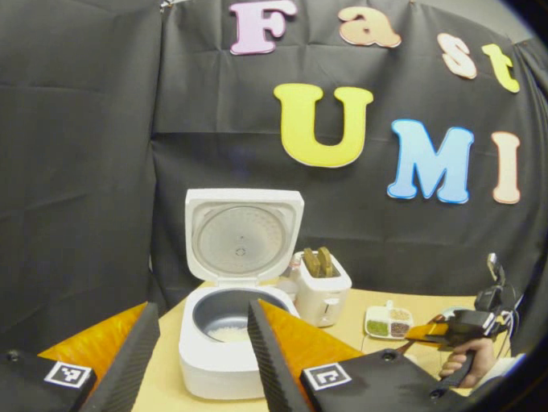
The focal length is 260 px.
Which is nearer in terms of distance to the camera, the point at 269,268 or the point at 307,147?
the point at 269,268

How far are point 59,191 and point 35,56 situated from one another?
541 millimetres

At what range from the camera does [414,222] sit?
37.01 inches

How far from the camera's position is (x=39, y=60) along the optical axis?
420mm

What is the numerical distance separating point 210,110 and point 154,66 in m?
0.422

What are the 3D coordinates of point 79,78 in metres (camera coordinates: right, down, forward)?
(-0.655, -0.524, 0.607)

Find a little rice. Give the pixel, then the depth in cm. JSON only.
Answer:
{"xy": [227, 334], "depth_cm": 58.4}

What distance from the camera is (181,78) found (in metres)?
1.014

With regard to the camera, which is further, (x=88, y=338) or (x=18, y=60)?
(x=18, y=60)

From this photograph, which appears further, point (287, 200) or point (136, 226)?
point (136, 226)

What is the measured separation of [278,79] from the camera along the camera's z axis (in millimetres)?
947

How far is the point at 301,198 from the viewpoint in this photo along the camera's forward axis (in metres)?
0.591

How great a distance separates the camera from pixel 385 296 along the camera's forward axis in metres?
0.912

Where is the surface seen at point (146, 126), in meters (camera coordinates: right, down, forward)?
(-0.556, -0.408, 0.999)

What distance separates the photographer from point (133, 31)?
802 millimetres

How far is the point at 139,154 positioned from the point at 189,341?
2.958 feet

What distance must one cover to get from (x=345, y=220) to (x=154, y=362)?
2.771ft

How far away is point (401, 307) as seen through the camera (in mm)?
820

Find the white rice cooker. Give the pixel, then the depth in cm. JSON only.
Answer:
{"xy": [220, 368], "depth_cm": 33.7}
